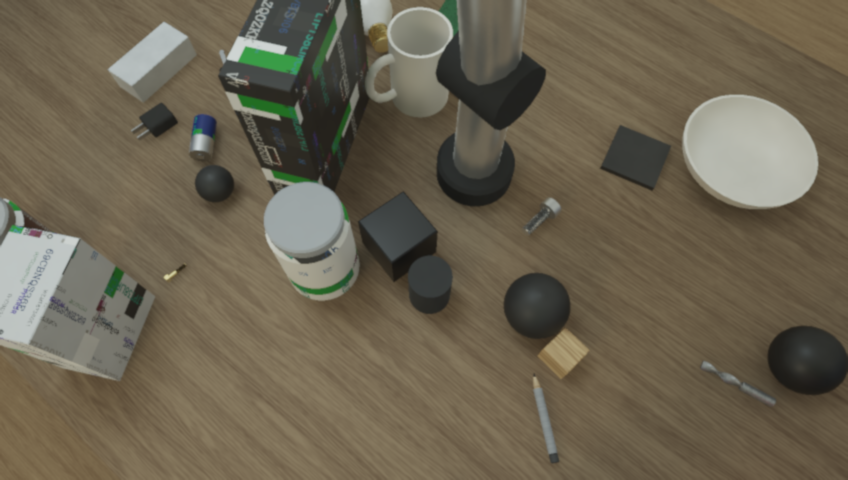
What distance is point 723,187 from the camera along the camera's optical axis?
686 millimetres

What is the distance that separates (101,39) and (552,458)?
0.751m

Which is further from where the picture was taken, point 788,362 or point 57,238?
point 788,362

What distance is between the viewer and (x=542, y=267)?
0.649m

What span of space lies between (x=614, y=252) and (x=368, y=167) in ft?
0.978

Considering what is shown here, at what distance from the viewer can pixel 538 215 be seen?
2.154ft

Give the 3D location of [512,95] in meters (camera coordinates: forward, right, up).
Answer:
(0.502, 0.075, 0.123)

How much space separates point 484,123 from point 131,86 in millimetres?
439

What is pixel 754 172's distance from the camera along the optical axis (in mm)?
695

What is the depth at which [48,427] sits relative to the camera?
1.217 meters

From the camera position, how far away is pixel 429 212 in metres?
0.675

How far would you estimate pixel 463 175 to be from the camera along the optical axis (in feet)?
2.148

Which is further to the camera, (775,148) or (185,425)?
(775,148)

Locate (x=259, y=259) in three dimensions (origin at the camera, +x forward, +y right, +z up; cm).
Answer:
(65.0, -18.1, -2.1)

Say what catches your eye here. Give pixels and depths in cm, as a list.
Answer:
- cube (563, 353): 57.8 cm
- mug (412, 70): 65.0 cm

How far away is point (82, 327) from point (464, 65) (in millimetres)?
403

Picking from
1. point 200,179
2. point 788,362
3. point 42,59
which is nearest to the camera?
point 788,362

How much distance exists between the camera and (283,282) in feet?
2.098
